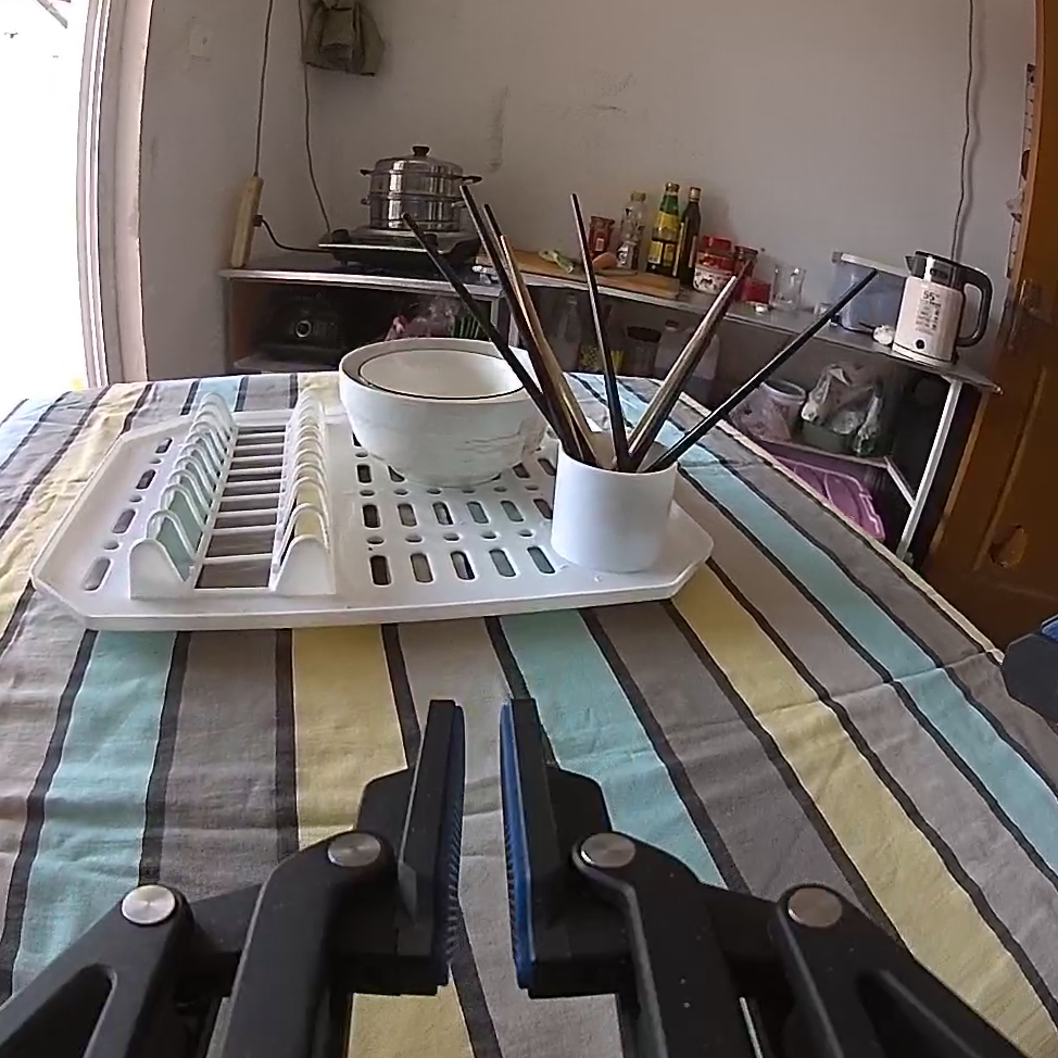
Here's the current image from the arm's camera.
1. Quick one: depth of the black chopstick at (619, 460) in metres?
0.367 m.
2. Exceeds 0.1 m in width: the white cup? Reply YES or NO.
NO.
3. From the camera's point of view, is the white plastic dish rack or the kettle at (933, 303) farther away?
The kettle.
